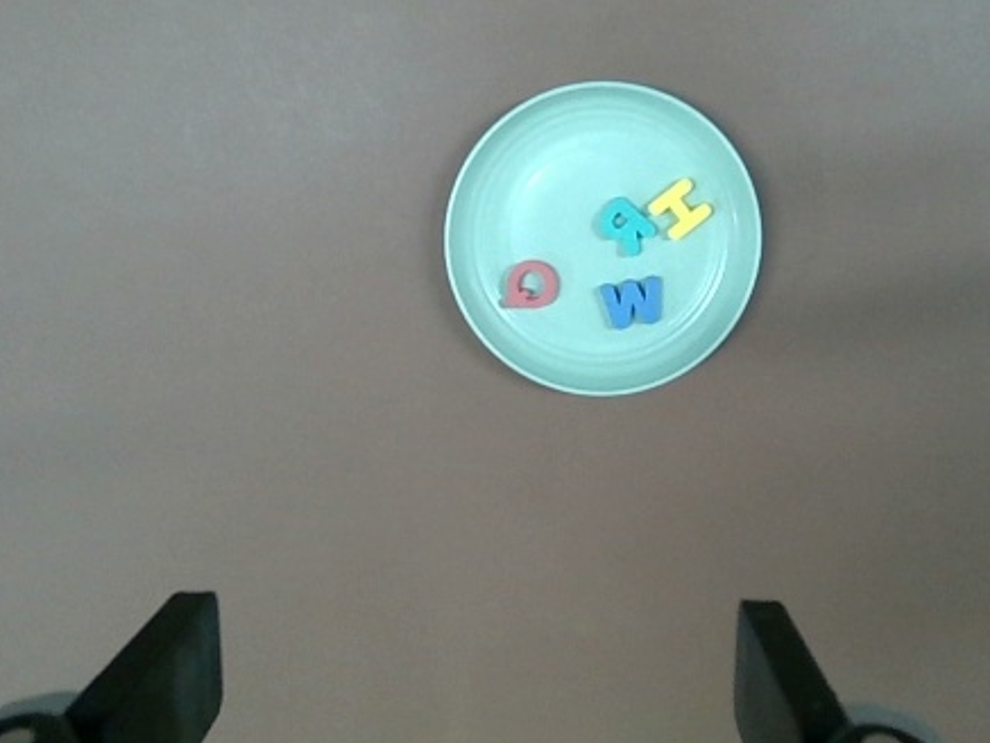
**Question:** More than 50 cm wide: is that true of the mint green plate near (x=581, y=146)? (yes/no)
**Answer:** No

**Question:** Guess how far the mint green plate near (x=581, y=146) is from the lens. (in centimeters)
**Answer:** 56.2

